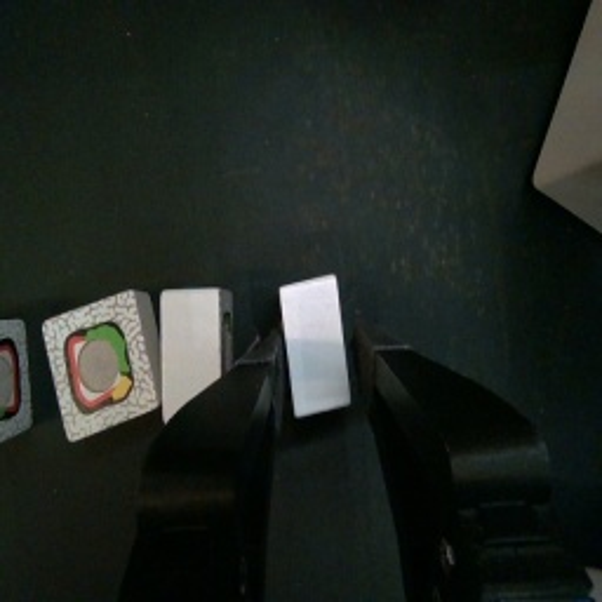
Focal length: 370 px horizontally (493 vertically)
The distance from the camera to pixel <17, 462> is 16 cm.
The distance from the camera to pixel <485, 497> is 7 cm.
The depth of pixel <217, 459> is 7 cm.
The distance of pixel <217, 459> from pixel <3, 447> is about 15 cm.
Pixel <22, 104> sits 17 cm from the camera.
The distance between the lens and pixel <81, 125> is 17 cm.
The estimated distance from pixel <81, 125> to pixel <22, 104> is 3 cm.
